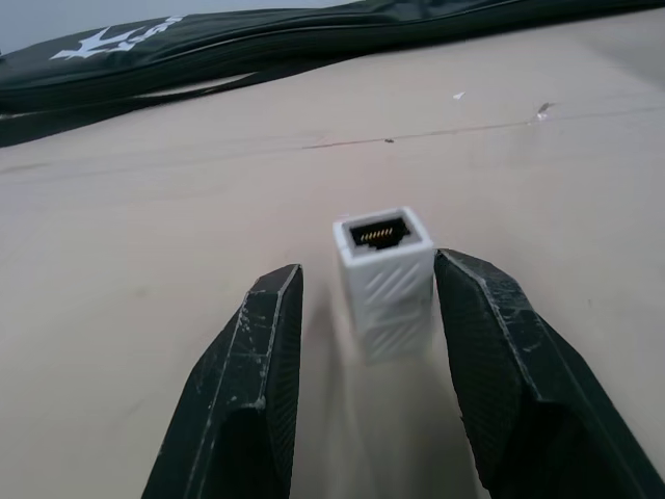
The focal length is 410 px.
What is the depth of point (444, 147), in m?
0.196
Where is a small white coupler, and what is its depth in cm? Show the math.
Pixel: (383, 281)
Edges: (347, 293), (432, 275)
Apparent span = √((432 − 347)² + (293 − 275)²) = 87 px
Actual span ≈ 2.2 cm
Distance from the camera = focal length × actual span / apparent span = 410 × 2.2 / 87 = 10.4 cm
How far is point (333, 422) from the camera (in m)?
0.085
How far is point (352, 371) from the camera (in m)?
0.093
